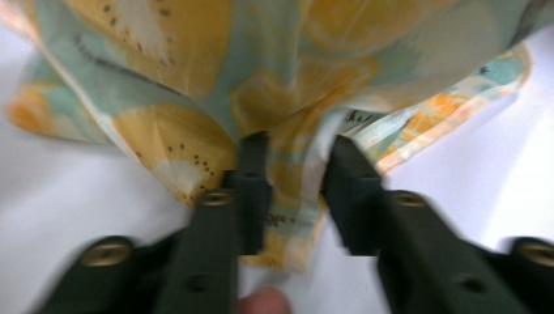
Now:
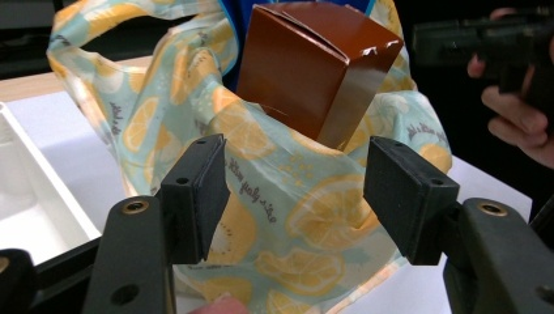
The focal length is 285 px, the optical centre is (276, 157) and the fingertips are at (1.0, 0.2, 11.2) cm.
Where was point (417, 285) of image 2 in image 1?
[493, 141]
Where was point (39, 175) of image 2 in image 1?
out of view
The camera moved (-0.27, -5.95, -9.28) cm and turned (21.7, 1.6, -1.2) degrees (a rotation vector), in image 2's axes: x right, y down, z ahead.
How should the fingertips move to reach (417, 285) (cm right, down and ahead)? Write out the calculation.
Match in image 1: (493, 141)
Lens distortion: small
Corrected for the turn = (493, 141) rotated by (-21.7, -1.6, 1.2) degrees = (491, 256)
Disparity in x = 491 - 417 = 74 px
Pixels from centre = 491 - 276 = 215 px
Depth = (focal length * move right - pixels from centre * move ahead) / disparity = (285 * (-0.27) - 215 * (-9.28)) / 74 = (-76.95 - (-1995.2)) / 74 = 1918.25 / 74 = 25.9 cm
Right of the camera: about 12.9 cm
Down from the camera: about 11.8 cm
Offset = (right, down, depth) - fingertips = (12.9, 11.8, 25.9) - (1.0, 0.2, 11.2) = (11.9, 11.6, 14.7) cm
Is that point where the fingertips would close? no
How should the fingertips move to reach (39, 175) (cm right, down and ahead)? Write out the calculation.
Match in image 1: out of view, so can't triangulate
Estimated depth: about 18.1 cm
Right of the camera: about -15.3 cm
Down from the camera: about 1.2 cm
Offset = (right, down, depth) - fingertips = (-15.3, 1.2, 18.1) - (1.0, 0.2, 11.2) = (-16.3, 1.0, 6.9) cm
Is that point where the fingertips would close? no
